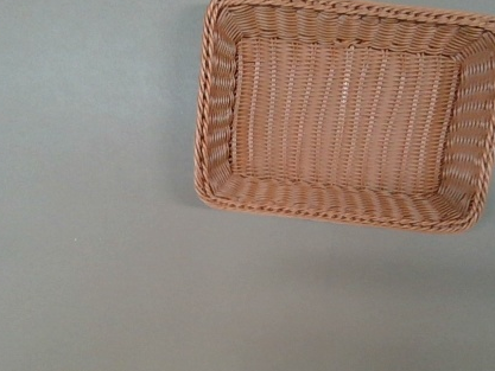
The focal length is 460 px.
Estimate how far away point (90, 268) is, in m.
0.641
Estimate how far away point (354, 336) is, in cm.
65.3
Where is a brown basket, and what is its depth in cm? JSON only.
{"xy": [354, 112], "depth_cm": 57.9}
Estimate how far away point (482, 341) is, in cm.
65.0
